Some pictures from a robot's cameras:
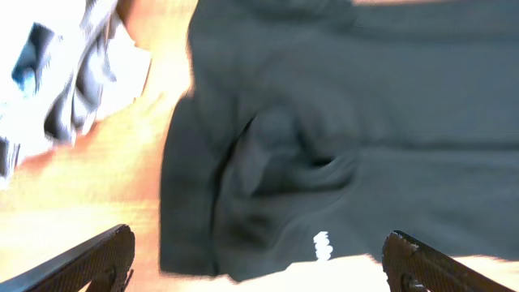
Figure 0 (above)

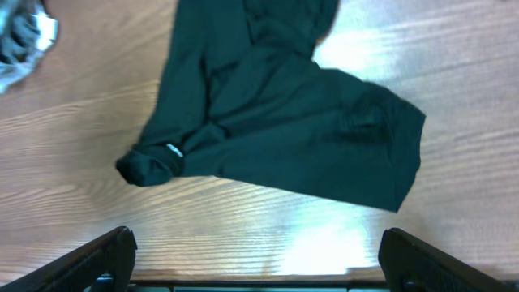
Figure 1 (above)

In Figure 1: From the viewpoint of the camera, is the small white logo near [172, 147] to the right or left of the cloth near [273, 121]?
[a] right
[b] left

b

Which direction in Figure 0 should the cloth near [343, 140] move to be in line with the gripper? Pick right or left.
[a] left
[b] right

a

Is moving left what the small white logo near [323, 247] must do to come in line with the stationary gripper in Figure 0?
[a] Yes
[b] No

a

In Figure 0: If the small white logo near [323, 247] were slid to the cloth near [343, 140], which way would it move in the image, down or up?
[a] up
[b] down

a

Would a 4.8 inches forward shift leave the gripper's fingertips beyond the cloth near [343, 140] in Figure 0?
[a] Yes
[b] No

b

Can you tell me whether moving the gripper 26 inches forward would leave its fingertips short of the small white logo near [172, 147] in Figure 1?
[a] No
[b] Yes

a

